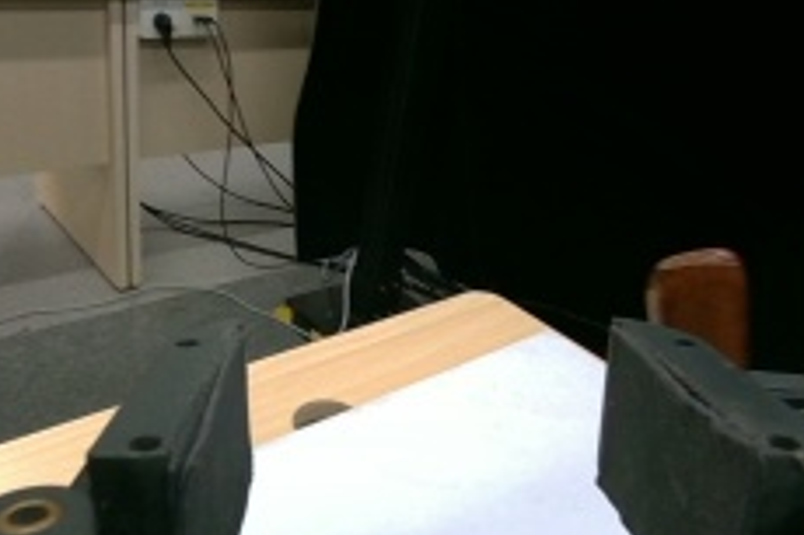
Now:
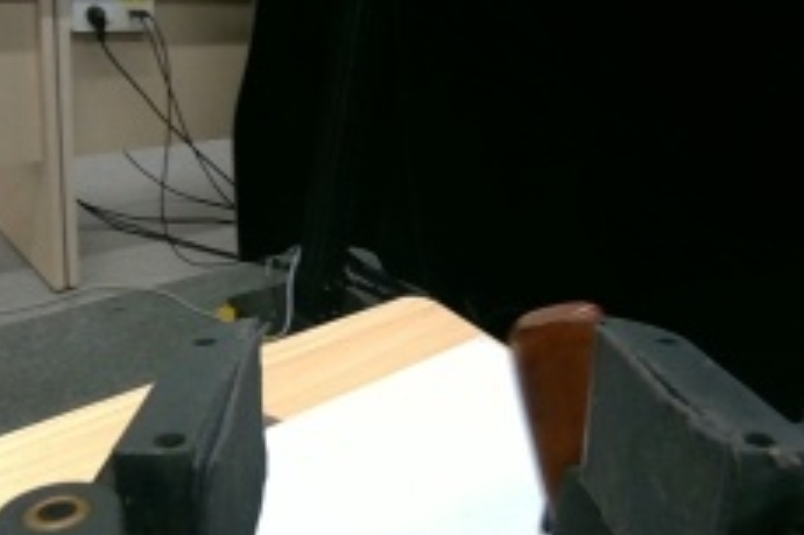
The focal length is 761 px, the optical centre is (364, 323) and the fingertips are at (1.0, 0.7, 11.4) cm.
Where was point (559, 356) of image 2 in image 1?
[697, 297]
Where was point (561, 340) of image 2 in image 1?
[698, 283]
